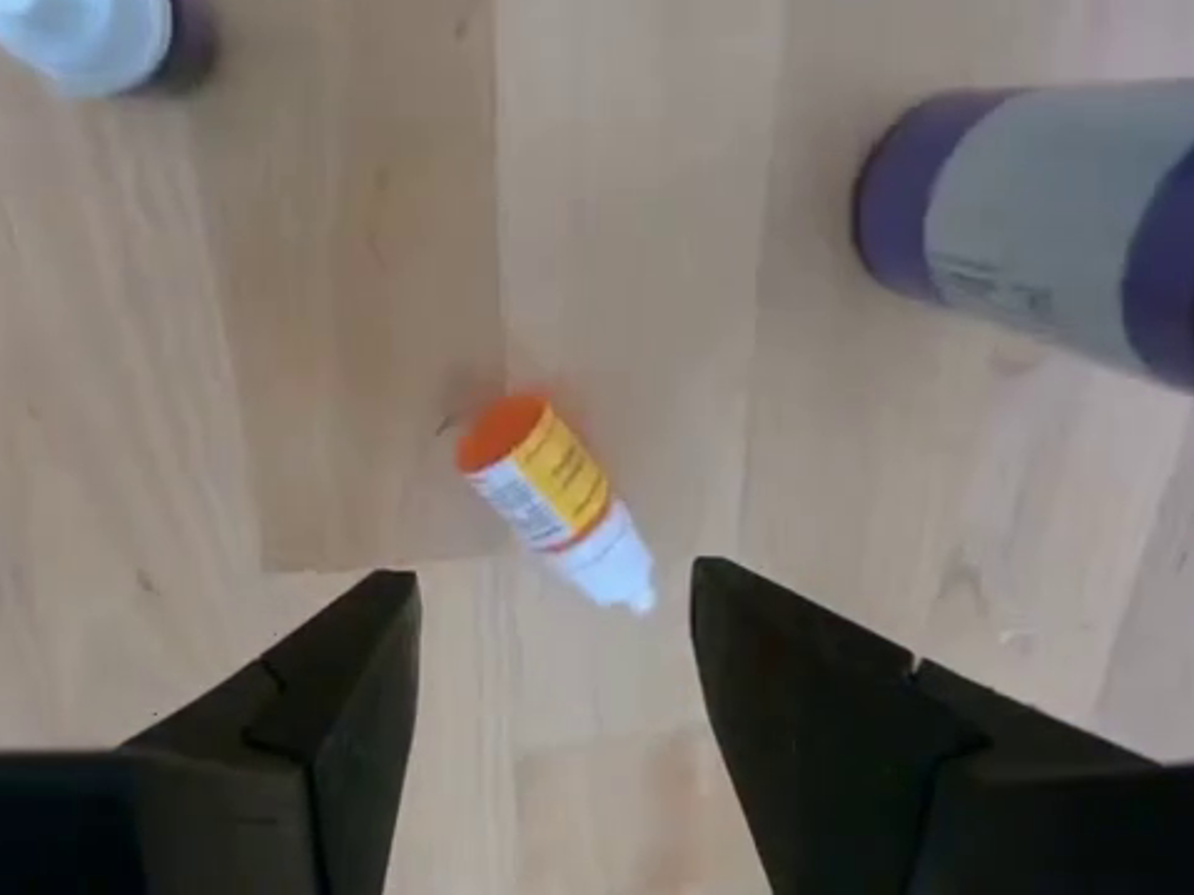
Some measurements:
Question: depth of the orange-capped dropper at (552, 499)
No need to be exact.
Answer: 5 inches

Question: Across, is the orange-capped dropper at (552, 499) bigger than 2 inches? Reply YES or NO.
Answer: NO

